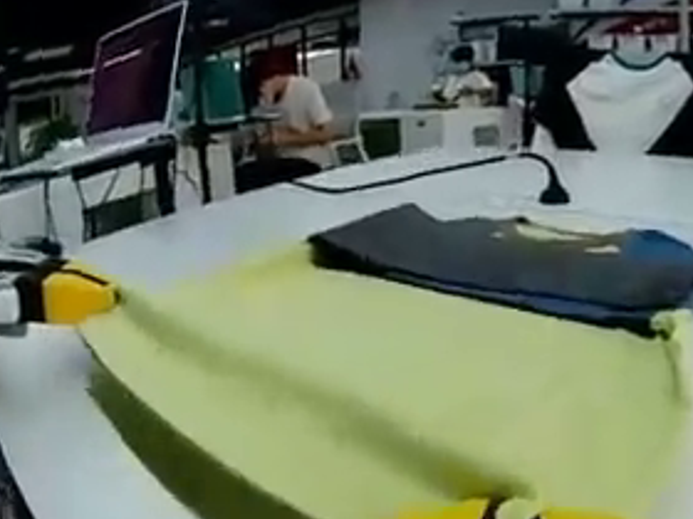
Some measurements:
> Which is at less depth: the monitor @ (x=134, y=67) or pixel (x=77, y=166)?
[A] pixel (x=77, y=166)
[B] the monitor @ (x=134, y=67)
[A]
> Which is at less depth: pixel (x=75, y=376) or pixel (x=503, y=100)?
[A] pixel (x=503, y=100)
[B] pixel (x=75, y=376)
[B]
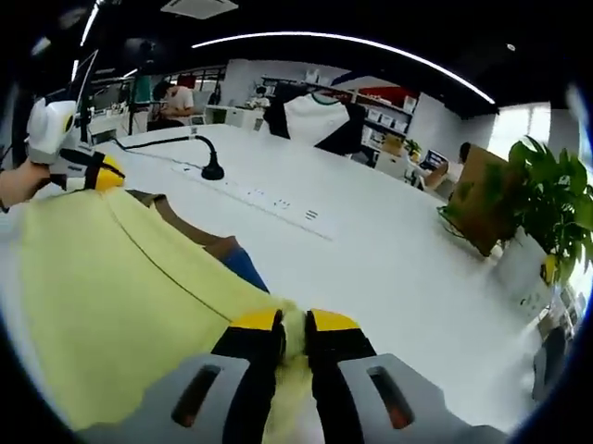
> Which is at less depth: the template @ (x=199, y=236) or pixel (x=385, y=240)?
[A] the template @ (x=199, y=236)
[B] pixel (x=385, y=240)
[A]
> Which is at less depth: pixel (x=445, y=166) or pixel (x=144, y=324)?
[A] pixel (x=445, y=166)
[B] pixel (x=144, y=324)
[B]
